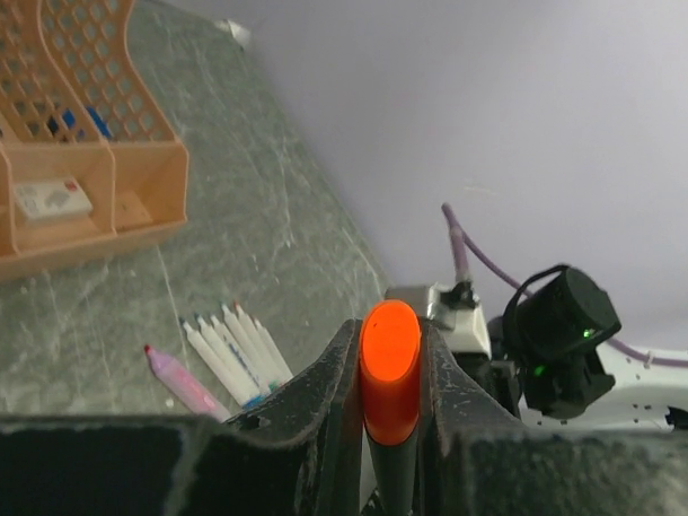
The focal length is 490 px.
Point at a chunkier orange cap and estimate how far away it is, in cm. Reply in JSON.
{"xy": [389, 328], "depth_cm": 12.3}
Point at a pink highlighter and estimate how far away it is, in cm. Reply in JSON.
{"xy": [167, 367], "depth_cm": 43.4}
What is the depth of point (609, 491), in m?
0.032
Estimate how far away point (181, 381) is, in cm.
43.8
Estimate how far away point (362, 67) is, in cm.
84.7
